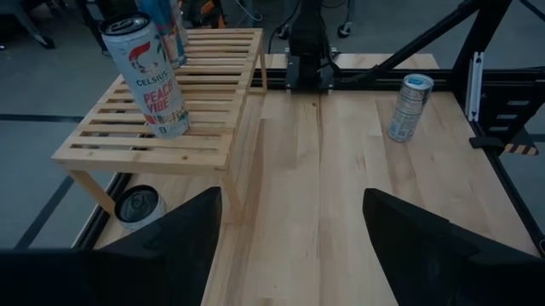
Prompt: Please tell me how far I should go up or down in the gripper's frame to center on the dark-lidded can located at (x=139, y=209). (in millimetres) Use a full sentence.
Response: For the arm to point straight at the dark-lidded can located at (x=139, y=209), its up/down shift in gripper coordinates is 123 millimetres down.

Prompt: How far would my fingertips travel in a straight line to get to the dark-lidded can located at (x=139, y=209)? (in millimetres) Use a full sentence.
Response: The dark-lidded can located at (x=139, y=209) sits 293 millimetres from the gripper's fingertips.

